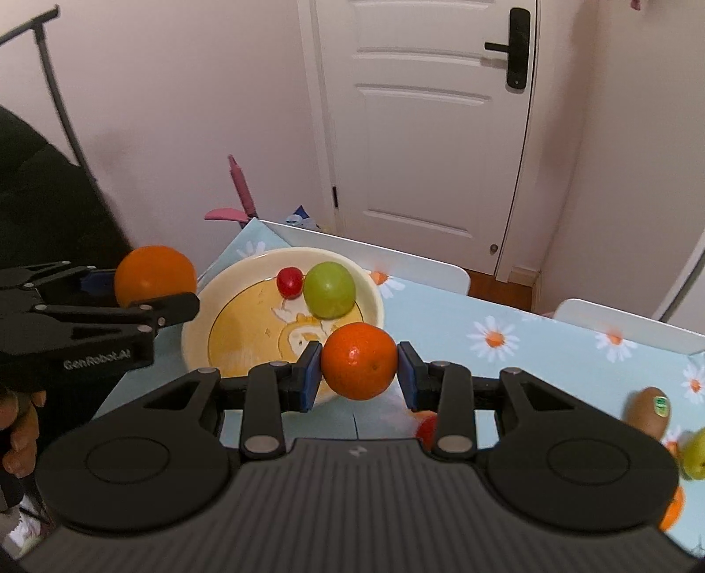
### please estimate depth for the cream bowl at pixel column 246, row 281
About 14.3 in

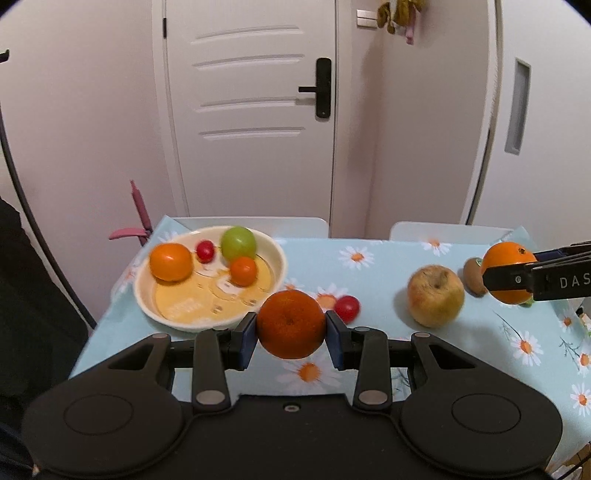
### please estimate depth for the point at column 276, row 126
About 44.5 in

